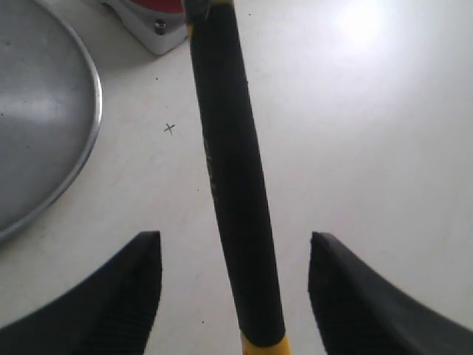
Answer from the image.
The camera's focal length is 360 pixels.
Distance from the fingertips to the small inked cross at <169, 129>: 0.17 m.
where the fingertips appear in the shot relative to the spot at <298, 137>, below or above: Below.
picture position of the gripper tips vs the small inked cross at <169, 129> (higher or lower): Lower.
